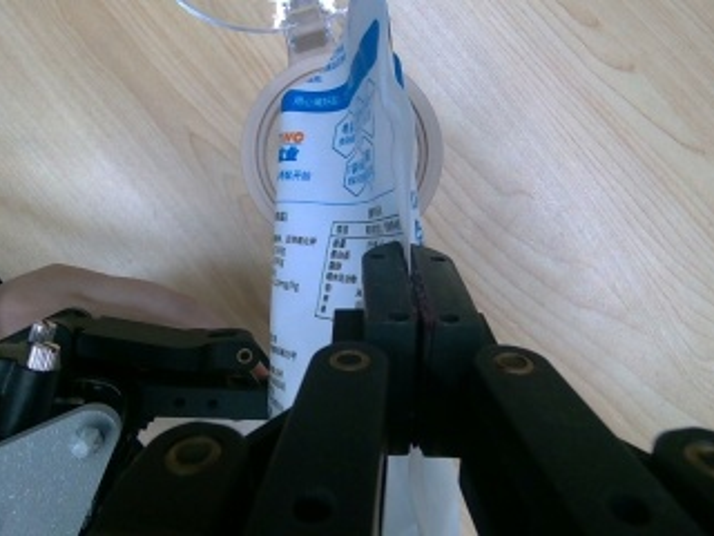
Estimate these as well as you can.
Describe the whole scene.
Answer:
A black gripper reaches in from the bottom and pinches a white printed packet with blue markings and Chinese text. Behind the packet are a pale beige ring-shaped object and part of something clear, on a light wood-grain surface. At the left, part of a person's hand or arm is visible behind more black and silver hardware.
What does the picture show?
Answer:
A black robotic gripper is closed on the edge of a white packet with blue printing, above a light wood-grain surface.
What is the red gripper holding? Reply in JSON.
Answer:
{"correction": "The gripper is black, not red.", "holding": "a white packet with blue printing"}
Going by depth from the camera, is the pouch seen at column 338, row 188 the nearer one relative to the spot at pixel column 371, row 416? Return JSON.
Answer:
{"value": false}
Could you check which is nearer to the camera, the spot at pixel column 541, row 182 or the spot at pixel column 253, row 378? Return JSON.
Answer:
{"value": "spot at pixel column 253, row 378"}
